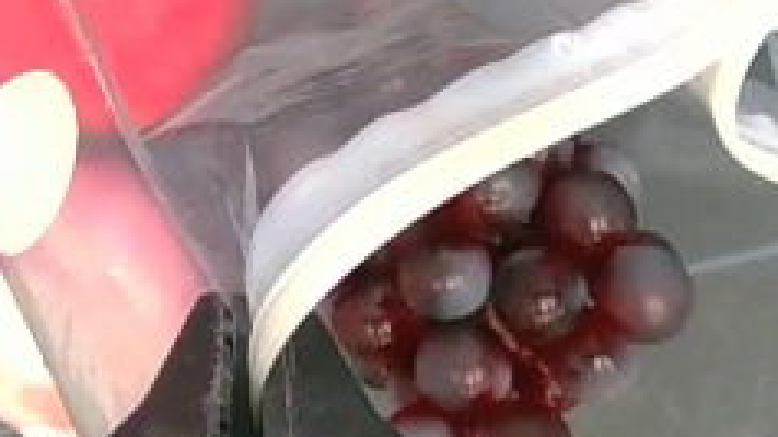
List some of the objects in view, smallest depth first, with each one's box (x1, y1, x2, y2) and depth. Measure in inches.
1. red round fruit: [591, 233, 696, 345]; 10.5 in
2. red round fruit: [394, 243, 496, 322]; 10.6 in
3. red round fruit: [535, 171, 637, 256]; 10.6 in
4. red round fruit: [492, 246, 591, 345]; 10.6 in
5. red round fruit: [414, 325, 512, 411]; 10.7 in
6. red round fruit: [328, 269, 423, 361]; 11.0 in

